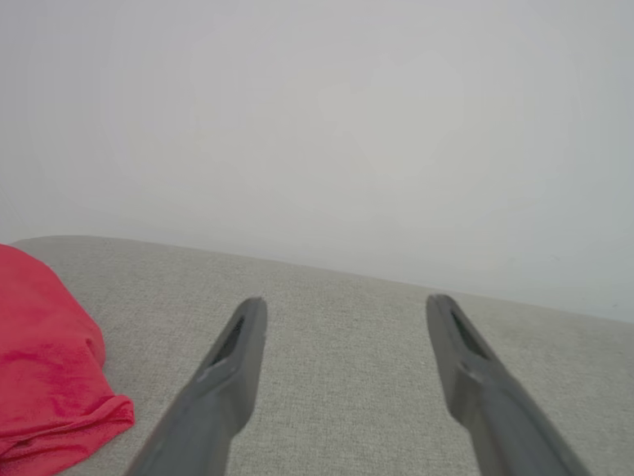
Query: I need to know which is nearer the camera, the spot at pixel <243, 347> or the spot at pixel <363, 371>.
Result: the spot at pixel <243, 347>
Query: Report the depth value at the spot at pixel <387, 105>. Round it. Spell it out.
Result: fifty-six centimetres
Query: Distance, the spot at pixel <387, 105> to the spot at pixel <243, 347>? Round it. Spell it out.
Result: fifty-three centimetres
